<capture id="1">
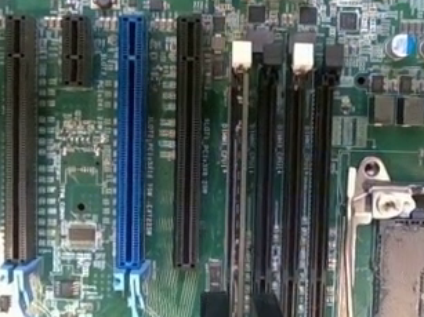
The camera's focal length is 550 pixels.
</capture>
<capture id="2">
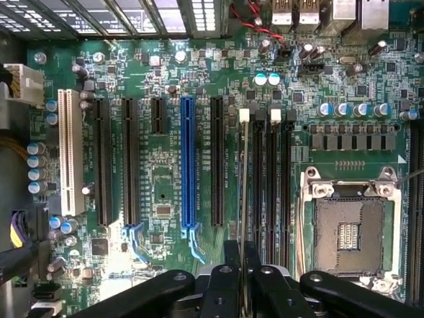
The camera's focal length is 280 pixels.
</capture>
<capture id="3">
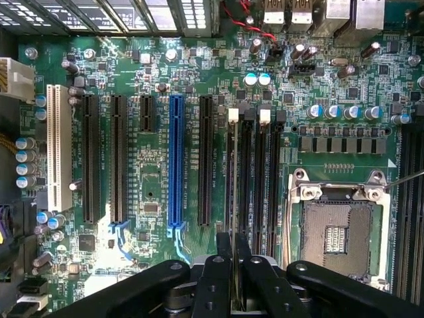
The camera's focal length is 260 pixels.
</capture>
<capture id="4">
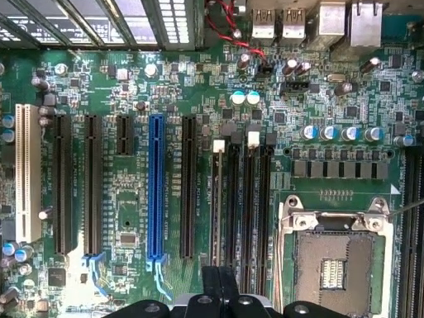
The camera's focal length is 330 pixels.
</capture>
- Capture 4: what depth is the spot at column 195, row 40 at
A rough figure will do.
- Approximately 20 centimeters.
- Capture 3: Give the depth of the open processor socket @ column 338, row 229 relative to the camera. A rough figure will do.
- 19 centimeters or so.
